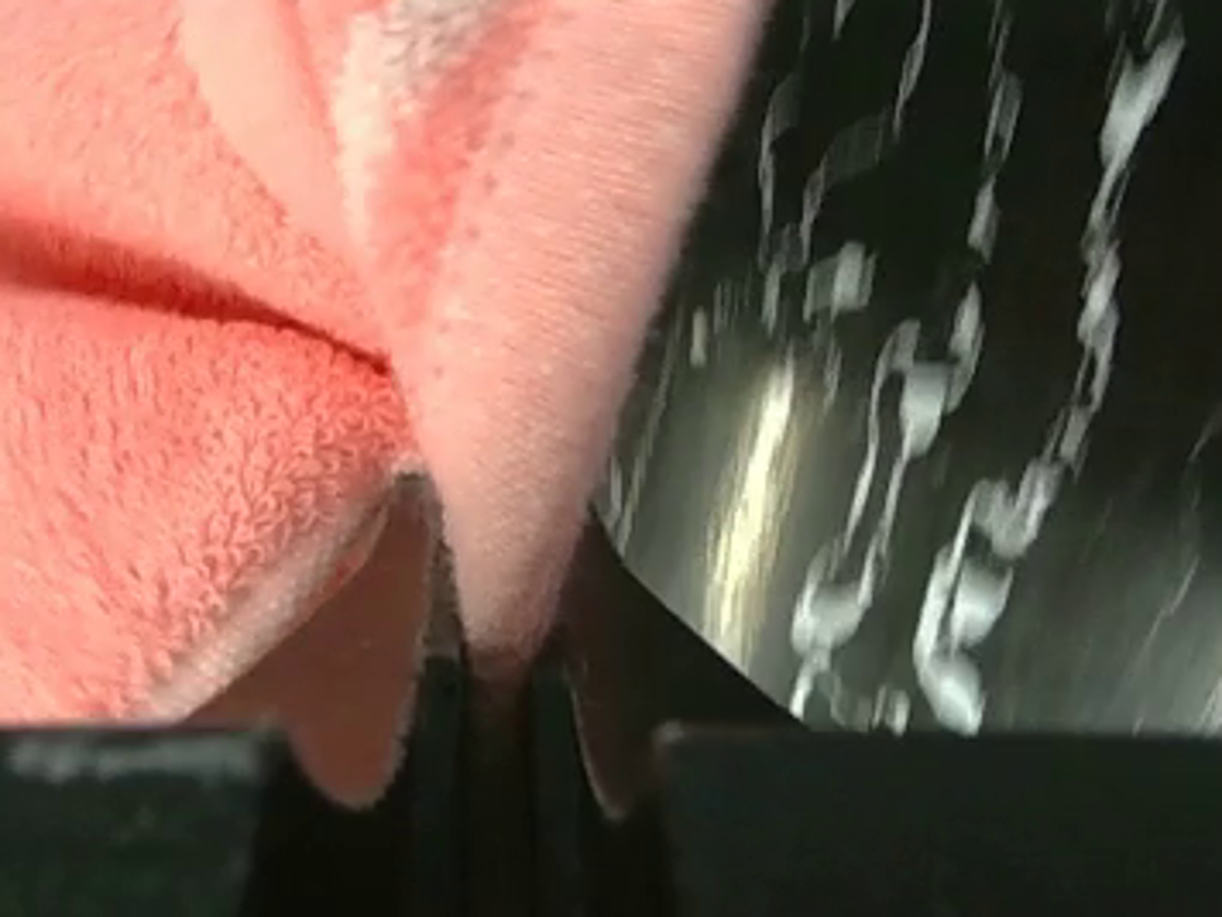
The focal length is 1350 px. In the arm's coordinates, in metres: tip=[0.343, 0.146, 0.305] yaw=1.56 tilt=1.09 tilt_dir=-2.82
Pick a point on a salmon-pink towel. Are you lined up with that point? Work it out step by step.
Salmon-pink towel: pixel (252, 190)
Spot straight below the gripper: (1039, 470)
Gap right in the image: about -0.023 m
Gap up in the image: about 0.033 m
Image right, in the arm's axes = (cos(yaw), sin(yaw)) = (cos(1.56), sin(1.56)) = (0.011, 1.000)
Image up, in the arm's axes = (-sin(yaw), cos(yaw)) = (-1.000, 0.011)
Move = gap right * image right + gap up * image up = -0.023 * (0.011, 1.000) + 0.033 * (-1.000, 0.011) = (-0.033, -0.023) m
New position = tip + move = (0.343, 0.146) + (-0.033, -0.023) = (0.310, 0.123) m
Length of the move = sqrt((-0.033)^2 + (-0.023)^2) = 0.040 m
Lined up (within 0.02 m)? 0.040 >= 0.02, so no
